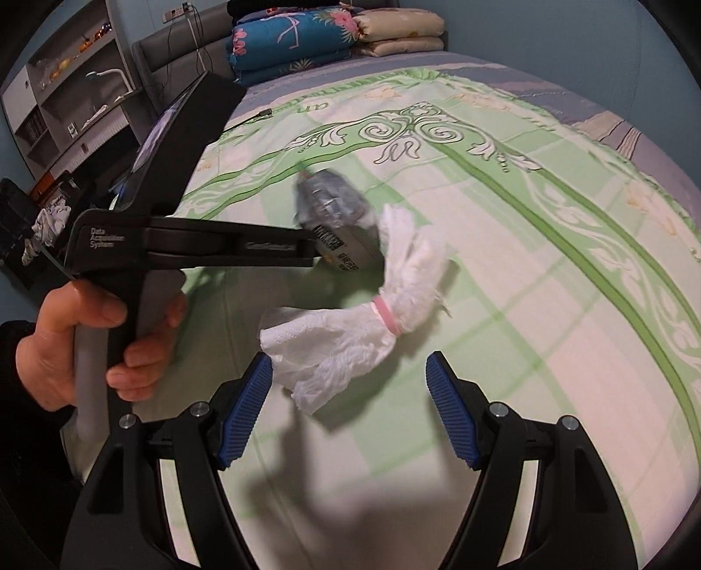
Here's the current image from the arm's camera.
Which is nearer to us in this shot, the point at (139, 248) or the point at (343, 494)?
The point at (139, 248)
distance from camera to the point at (439, 329)? Round it.
16 centimeters
Range to the point at (397, 112)? Round it.
36 centimeters
